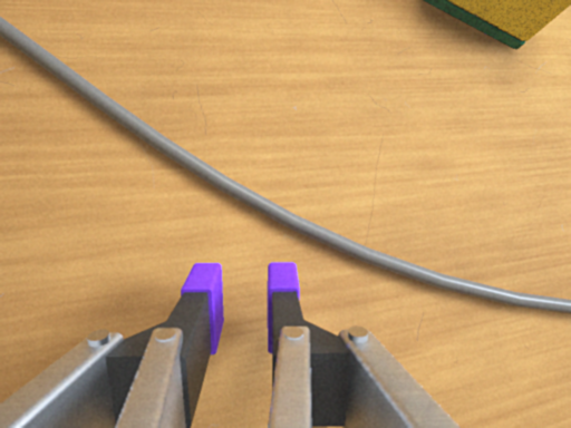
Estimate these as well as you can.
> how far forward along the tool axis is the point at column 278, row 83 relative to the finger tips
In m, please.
0.067 m
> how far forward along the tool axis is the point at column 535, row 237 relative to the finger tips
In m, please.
0.050 m
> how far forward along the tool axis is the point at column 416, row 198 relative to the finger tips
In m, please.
0.049 m
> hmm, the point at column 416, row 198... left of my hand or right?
right
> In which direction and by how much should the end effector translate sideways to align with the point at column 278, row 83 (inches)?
right 0.5 in
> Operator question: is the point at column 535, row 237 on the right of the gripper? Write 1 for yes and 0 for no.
1
